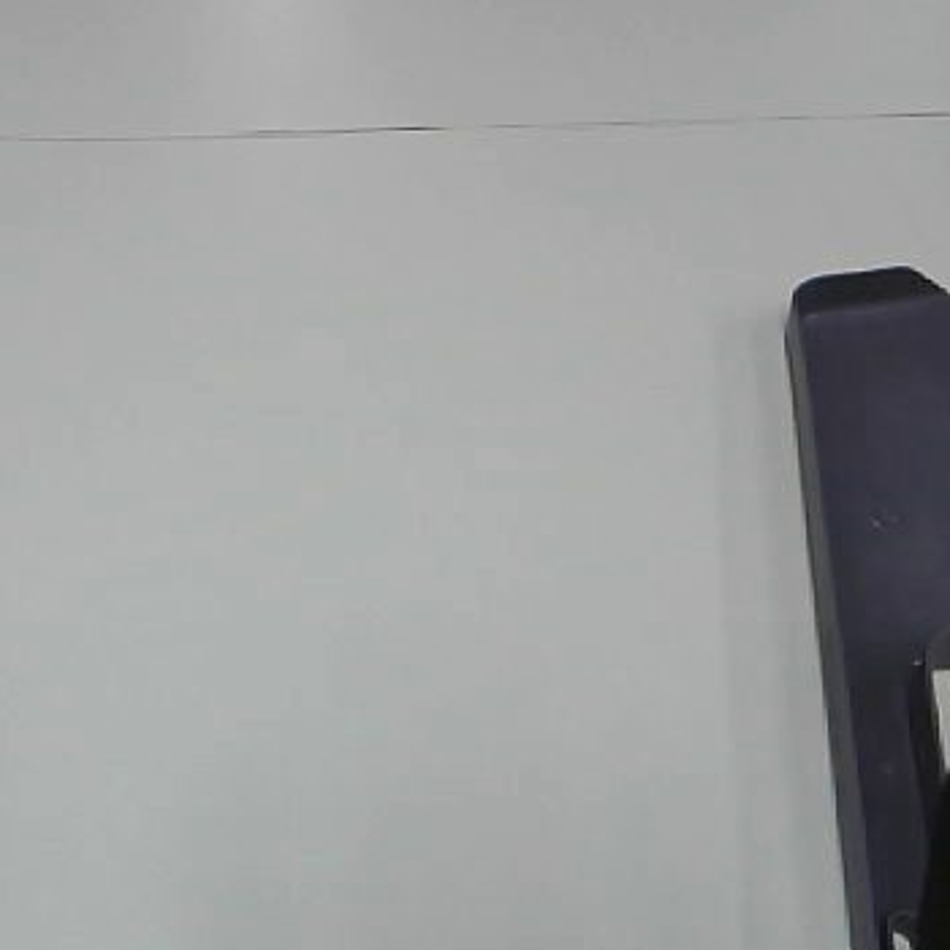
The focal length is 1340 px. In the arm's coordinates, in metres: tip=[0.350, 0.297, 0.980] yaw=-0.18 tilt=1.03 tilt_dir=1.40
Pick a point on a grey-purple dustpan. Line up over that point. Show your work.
Grey-purple dustpan: pixel (932, 527)
Spot straight below the gripper: below the image
Error right in the image ≈ 0.207 m
Error up in the image ≈ 0.255 m
Image right, in the arm's axes = (cos(yaw), sin(yaw)) = (cos(-0.18), sin(-0.18)) = (0.984, -0.179)
Image up, in the arm's axes = (-sin(yaw), cos(yaw)) = (0.179, 0.984)
Move = error right × image right + error up × image up = 0.207 × (0.984, -0.179) + 0.255 × (0.179, 0.984) = (0.249, 0.214) m
New position = tip + move = (0.350, 0.297) + (0.249, 0.214) = (0.599, 0.511) m
Length of the move = √(0.249² + 0.214²) = 0.328 m
Lined up to begin with (within 0.02 m)? 0.328 ≥ 0.02, so no
